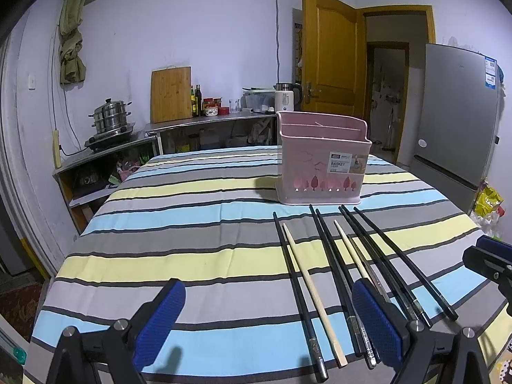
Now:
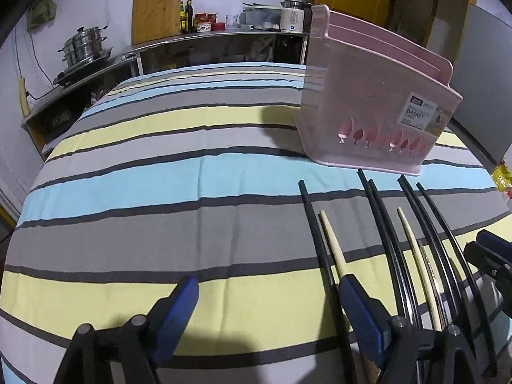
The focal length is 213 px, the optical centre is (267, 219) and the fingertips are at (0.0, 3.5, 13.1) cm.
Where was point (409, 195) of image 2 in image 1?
[345, 214]
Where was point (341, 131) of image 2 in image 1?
[295, 184]
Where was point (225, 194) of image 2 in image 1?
[234, 218]
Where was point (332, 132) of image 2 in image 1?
[290, 185]
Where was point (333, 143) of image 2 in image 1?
[292, 191]
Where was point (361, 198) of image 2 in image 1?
[308, 217]
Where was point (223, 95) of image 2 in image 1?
[231, 172]
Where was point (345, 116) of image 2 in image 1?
[295, 175]
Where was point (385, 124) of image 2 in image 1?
[321, 175]
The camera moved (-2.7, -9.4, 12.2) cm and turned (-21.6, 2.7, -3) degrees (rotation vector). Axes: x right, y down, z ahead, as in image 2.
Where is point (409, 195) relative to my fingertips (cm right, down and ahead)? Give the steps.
Same point in image 1: (345, 214)
Lens distortion: too large to triangulate
Depth by eye ≈ 17.0 cm
Right of the camera ≈ 13.6 cm
Down from the camera ≈ -2.3 cm
From the fingertips = (right, down, depth) - fingertips = (13.6, -2.3, 17.0) - (0.0, 3.5, 13.1) = (13.6, -5.8, 3.9) cm
Between the fingers? no
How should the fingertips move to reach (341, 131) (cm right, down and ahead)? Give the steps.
Same point in image 1: (295, 184)
Lens distortion: too large to triangulate
Depth by eye ≈ 15.8 cm
Right of the camera ≈ 6.1 cm
Down from the camera ≈ -7.3 cm
From the fingertips = (right, down, depth) - fingertips = (6.1, -7.3, 15.8) - (0.0, 3.5, 13.1) = (6.1, -10.8, 2.7) cm
Between the fingers? no
